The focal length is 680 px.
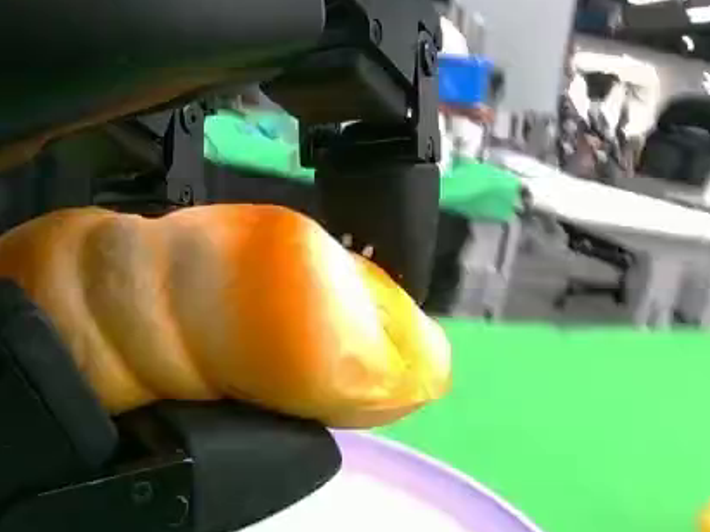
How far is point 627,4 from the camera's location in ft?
18.008

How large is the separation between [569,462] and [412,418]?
80 millimetres

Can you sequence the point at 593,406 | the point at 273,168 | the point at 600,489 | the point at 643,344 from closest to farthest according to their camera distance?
the point at 600,489 → the point at 593,406 → the point at 643,344 → the point at 273,168

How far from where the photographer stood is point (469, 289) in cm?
104.4

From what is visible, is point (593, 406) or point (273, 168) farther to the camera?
point (273, 168)

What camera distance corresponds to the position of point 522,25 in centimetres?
140.6

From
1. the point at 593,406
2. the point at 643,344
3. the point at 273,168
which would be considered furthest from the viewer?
the point at 273,168

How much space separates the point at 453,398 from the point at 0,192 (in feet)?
2.290

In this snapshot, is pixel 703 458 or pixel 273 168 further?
pixel 273 168

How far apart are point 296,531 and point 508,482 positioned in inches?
4.43

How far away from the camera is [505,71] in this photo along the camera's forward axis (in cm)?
144.4

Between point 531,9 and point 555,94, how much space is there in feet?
0.707

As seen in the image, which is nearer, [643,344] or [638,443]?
[638,443]

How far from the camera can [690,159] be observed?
3.214 m

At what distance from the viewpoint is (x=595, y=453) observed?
35.5 cm

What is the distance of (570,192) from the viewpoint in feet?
4.503

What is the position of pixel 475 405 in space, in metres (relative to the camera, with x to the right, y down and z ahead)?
(0.069, 0.080, 0.396)

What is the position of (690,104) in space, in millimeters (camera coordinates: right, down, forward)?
(1586, -769, 3214)

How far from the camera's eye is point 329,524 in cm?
25.1

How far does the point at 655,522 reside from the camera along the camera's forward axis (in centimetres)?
29.7

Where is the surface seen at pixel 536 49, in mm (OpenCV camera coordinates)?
(366, -440, 1363)

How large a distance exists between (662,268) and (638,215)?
11.4 cm

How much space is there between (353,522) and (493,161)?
1.198m
